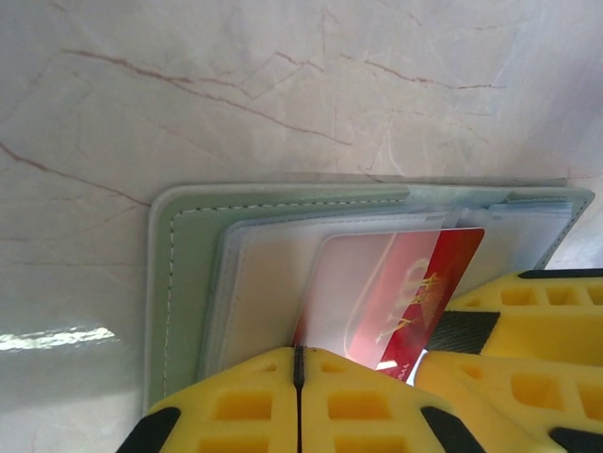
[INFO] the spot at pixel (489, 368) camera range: 0.095 meters
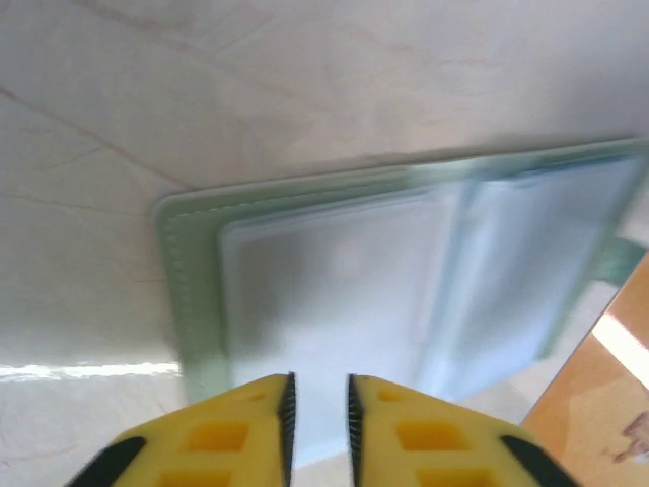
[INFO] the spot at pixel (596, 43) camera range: 0.102 meters
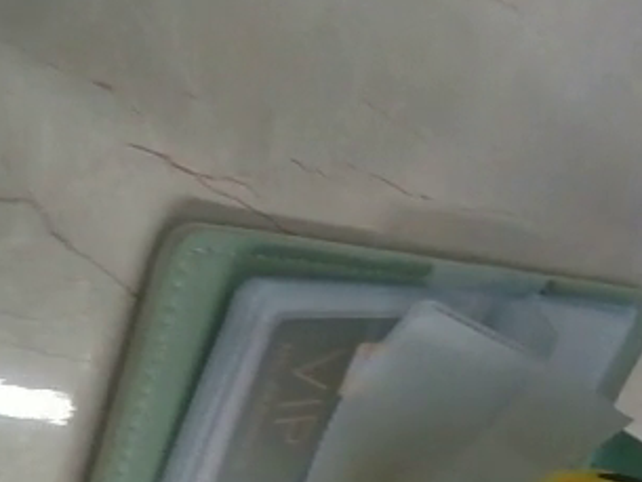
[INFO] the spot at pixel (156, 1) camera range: 0.106 meters
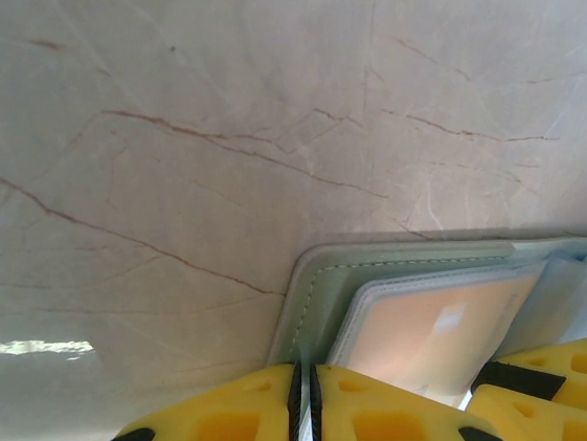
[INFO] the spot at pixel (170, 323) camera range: 0.073 meters
